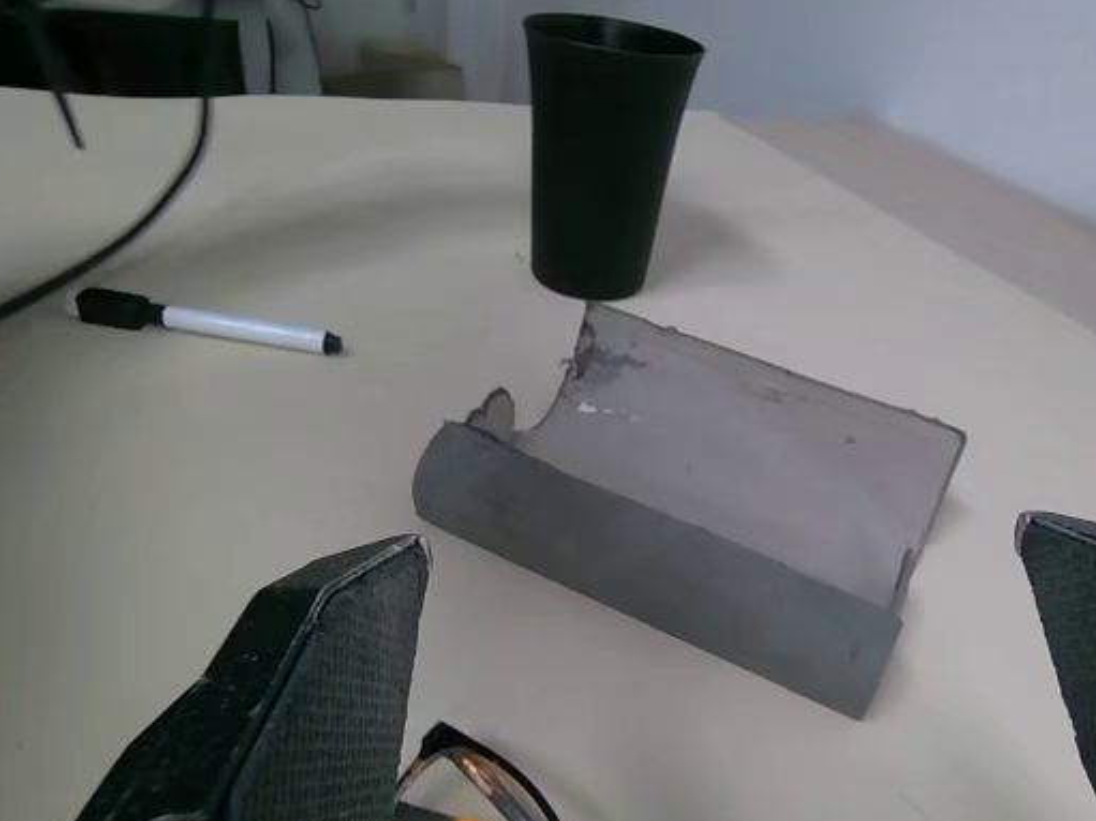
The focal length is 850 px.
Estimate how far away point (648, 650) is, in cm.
24.9
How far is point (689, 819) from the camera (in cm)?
20.7
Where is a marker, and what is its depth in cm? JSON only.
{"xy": [108, 307], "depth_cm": 34.4}
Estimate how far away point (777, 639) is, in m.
0.235
